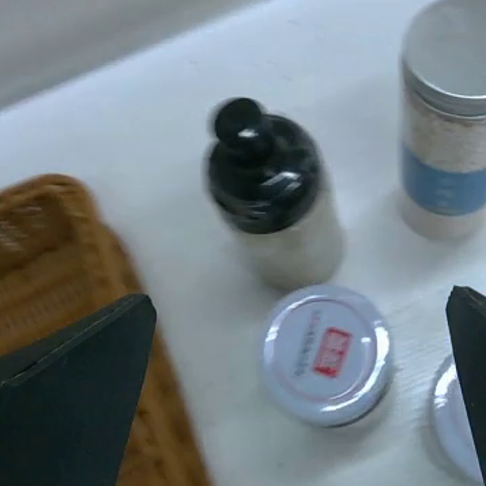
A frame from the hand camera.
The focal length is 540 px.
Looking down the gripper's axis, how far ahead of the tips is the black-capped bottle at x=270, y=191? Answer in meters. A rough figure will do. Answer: 0.10
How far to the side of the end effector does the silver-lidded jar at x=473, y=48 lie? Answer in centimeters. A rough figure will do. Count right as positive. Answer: 7
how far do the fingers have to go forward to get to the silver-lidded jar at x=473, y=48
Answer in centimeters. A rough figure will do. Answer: 12
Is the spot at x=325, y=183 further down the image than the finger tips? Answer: no
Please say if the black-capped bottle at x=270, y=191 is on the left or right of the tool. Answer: left
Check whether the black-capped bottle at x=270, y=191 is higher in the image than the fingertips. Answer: yes
